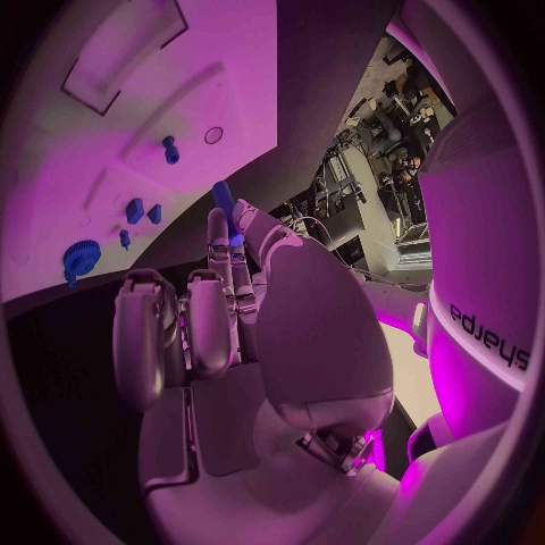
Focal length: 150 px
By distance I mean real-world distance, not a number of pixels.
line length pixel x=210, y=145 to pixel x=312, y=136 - 217 mm
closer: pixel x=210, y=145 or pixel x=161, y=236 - pixel x=210, y=145
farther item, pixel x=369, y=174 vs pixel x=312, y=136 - pixel x=369, y=174
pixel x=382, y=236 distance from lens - 2632 mm
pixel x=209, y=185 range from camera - 229 mm
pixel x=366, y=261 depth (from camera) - 2764 mm
